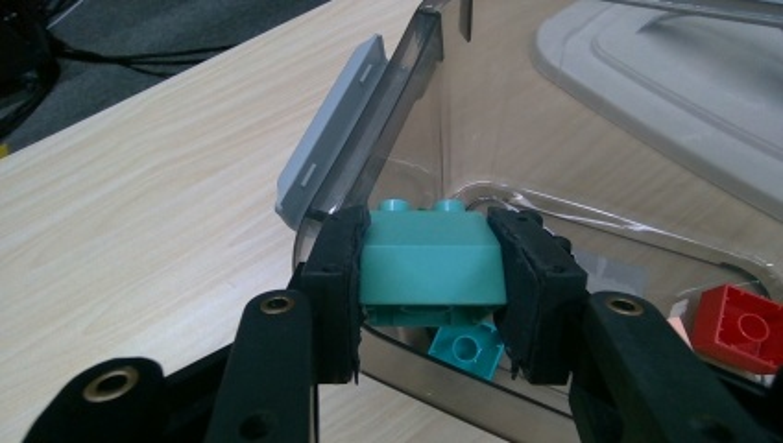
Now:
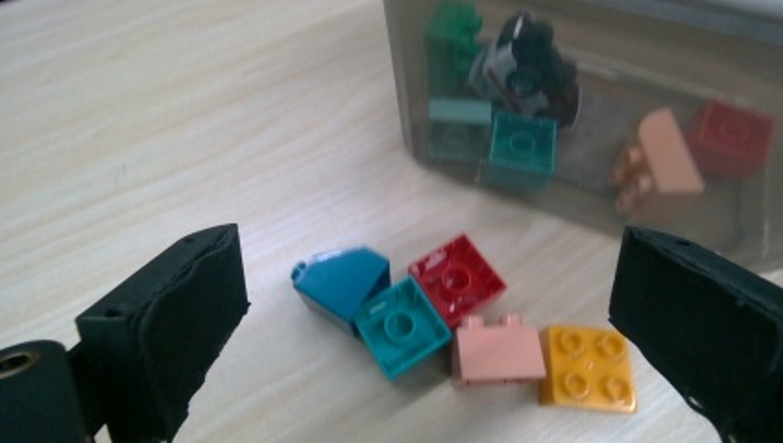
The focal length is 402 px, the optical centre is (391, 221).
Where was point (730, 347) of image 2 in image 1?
on the gripper
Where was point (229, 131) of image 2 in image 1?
[220, 320]
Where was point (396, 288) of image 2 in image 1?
out of view
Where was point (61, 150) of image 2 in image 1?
[53, 350]
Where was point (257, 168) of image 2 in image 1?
hidden
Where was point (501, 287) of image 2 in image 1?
out of view
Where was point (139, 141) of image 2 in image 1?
[130, 336]
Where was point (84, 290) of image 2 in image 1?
out of view
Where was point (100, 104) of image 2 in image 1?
[89, 289]
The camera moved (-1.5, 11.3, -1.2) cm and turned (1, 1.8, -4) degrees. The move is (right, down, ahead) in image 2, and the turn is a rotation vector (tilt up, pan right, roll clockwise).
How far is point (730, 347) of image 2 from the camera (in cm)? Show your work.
Match in image 1: it moves with the camera, so can't triangulate
Depth ≈ 6.6 cm
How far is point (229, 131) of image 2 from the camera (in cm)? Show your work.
Match in image 1: (220, 320)
Lens distortion: small
With the camera's turn undone = (220, 320) rotated by (-1, -1.8, 4) degrees = (197, 316)
Parallax in y = 316 − 131 = 185 px
Pixels from centre = 316 − 221 = 95 px
Depth = (focal length × move down − pixels from centre × move ahead) ÷ parallax = (402 × 11.3 − 95 × (-1.2)) ÷ 185 = (4542.6 − (-114)) ÷ 185 = 4656.6 ÷ 185 = 25.2 cm
